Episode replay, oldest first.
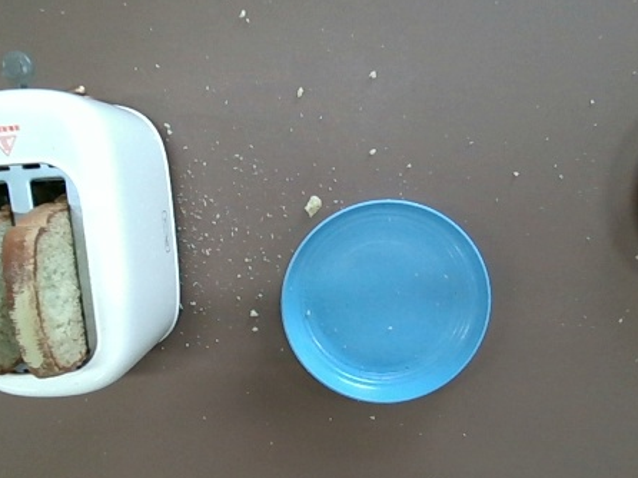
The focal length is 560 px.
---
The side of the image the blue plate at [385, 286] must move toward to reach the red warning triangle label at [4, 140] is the left.
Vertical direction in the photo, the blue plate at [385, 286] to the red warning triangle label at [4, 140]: up.
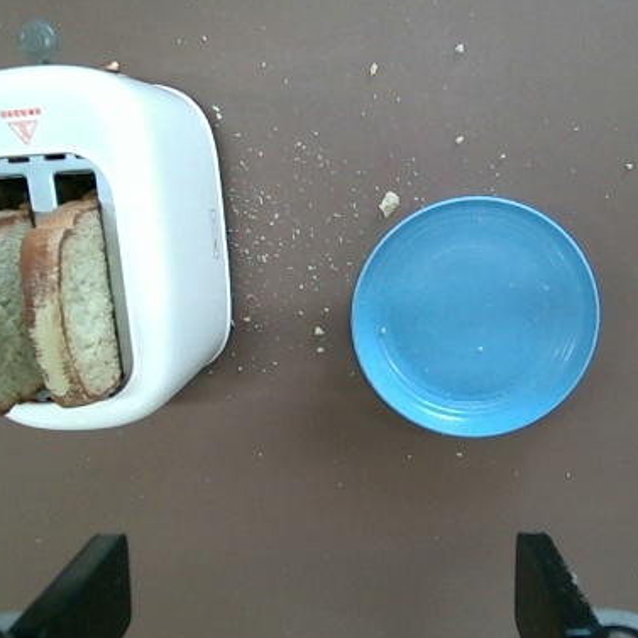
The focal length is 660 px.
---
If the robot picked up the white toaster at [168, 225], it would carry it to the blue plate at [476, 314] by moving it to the right in the frame.
